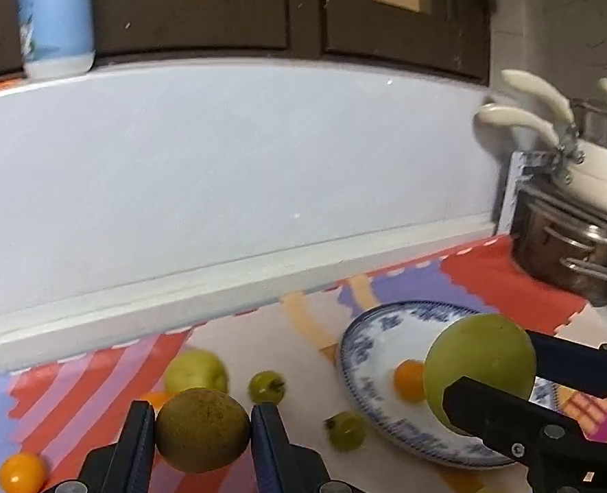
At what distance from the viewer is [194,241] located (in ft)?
1.221

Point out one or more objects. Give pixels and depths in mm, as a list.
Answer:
- brownish-green fruit (201, 430): 100 mm

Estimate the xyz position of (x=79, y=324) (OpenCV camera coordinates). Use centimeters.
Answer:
(-19.0, 6.4, 31.8)

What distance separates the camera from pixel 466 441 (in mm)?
281

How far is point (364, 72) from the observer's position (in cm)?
40.7

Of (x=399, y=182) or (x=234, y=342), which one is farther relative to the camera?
(x=399, y=182)

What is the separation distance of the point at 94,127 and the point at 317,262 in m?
0.260

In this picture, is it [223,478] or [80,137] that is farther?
[80,137]

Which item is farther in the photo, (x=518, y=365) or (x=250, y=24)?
(x=250, y=24)

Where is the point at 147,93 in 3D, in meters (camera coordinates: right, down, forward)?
(-0.114, -0.123, 0.298)

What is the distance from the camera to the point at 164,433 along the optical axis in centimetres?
9.9

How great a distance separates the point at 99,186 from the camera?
30.3 cm

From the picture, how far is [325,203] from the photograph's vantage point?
44.1 centimetres

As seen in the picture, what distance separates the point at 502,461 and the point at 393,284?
256 millimetres

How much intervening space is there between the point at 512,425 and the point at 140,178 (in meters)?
0.308

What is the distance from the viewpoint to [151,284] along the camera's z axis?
361mm

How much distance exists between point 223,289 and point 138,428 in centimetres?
30.3

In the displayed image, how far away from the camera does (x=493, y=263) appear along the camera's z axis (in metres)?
0.585
